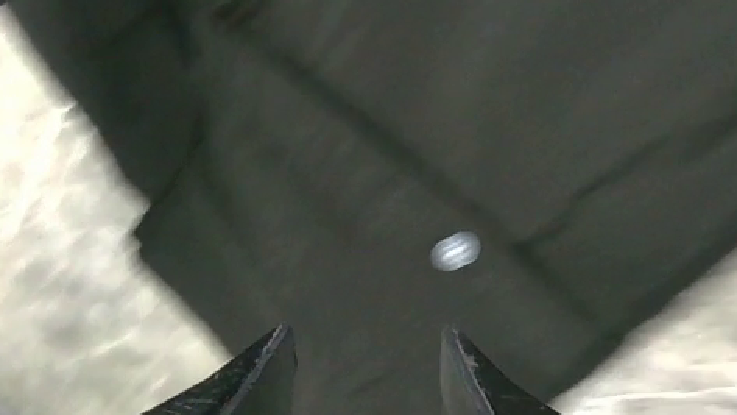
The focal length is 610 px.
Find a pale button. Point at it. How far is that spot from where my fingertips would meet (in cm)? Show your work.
Where the fingertips would meet: pixel (364, 344), depth ≈ 14.9 cm
Pale button: pixel (455, 250), depth ≈ 21.9 cm
Forward = object depth - fingertip depth = 21.9 - 14.9 = 7.0 cm
Right of the fingertips ≈ 3.0 cm
Down from the fingertips ≈ -2.5 cm
Distance = sqrt(forward^2 + right^2 + down^2) = sqrt(7.0^2 + 3.0^2 + (-2.5)^2) = 8.0 cm
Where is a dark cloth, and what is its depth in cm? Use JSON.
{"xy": [390, 131], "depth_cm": 23.0}
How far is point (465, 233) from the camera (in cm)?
21.7
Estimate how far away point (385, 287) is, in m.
0.240
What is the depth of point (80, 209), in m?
0.373
